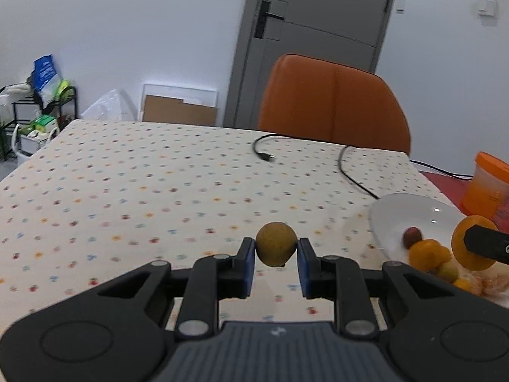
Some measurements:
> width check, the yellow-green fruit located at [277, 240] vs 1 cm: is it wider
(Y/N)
Y
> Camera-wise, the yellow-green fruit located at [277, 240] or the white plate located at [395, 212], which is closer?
the yellow-green fruit
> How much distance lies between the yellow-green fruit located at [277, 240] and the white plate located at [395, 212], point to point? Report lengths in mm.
230 mm
